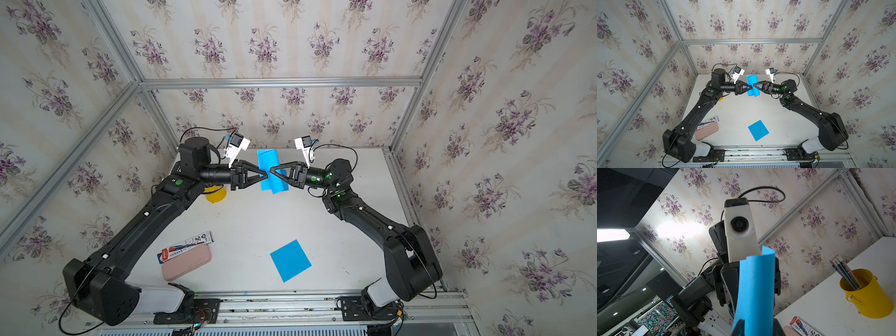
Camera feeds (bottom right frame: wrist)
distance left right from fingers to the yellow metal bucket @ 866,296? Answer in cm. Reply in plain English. I'd say 32 centimeters to the right.
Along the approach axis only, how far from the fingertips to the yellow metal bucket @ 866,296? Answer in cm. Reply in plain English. That'd be 20 centimeters.
